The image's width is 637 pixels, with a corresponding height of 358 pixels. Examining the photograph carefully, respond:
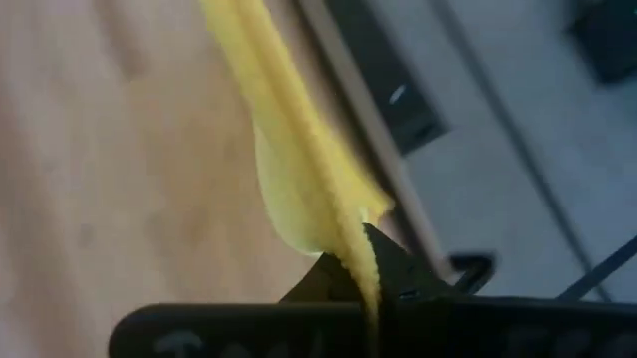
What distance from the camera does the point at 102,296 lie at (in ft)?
0.947

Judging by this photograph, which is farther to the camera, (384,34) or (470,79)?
(470,79)

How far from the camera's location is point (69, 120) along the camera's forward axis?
321 mm

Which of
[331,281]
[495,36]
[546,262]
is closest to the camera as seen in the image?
[331,281]

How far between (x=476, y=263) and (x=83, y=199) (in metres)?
0.428

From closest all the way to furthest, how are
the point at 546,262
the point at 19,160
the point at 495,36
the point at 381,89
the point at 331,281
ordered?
the point at 331,281 < the point at 19,160 < the point at 381,89 < the point at 546,262 < the point at 495,36

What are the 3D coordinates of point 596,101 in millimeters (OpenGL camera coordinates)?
(1776, 495, -2042)

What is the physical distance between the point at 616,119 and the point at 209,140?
2.666 m

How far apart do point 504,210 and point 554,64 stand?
114.5 centimetres

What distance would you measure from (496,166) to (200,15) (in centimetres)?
161.5

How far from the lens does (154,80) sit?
0.358 meters

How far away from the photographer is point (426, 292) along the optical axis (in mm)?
61

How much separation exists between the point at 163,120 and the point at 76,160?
8.9cm

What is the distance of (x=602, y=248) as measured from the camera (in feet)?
5.540

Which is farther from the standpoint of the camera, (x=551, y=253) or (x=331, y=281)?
(x=551, y=253)

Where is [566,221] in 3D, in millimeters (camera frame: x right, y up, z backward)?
(1293, -221, -1663)

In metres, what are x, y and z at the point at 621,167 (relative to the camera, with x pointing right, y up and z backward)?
(1.829, 0.070, -1.927)

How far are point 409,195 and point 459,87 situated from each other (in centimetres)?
152.4

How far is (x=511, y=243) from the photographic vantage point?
4.966 ft

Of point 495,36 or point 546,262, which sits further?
point 495,36

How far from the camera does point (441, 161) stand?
152.7 centimetres

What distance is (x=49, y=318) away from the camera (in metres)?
0.273

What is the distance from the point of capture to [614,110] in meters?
2.070
